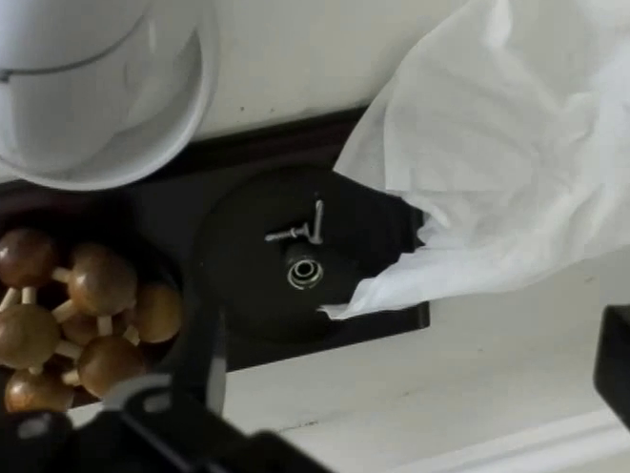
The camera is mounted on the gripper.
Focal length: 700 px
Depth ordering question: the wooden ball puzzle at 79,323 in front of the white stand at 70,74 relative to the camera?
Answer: no
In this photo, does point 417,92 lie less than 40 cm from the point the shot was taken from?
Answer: yes
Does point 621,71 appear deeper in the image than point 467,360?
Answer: no
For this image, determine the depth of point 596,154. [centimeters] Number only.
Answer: 27.0
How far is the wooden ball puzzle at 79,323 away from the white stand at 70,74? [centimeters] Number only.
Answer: 14.2
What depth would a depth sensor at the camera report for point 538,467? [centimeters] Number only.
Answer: 29.0
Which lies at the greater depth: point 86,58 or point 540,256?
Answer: point 540,256
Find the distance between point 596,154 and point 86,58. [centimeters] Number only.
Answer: 20.5
